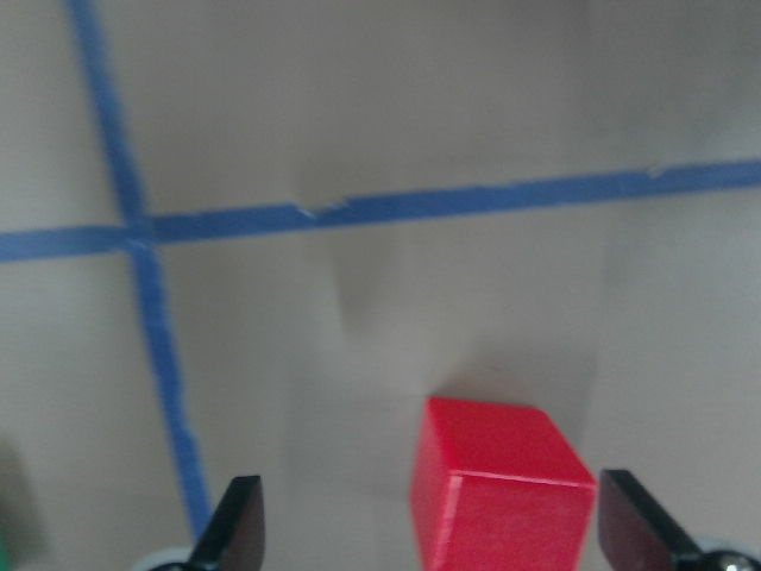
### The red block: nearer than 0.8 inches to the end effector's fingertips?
No.

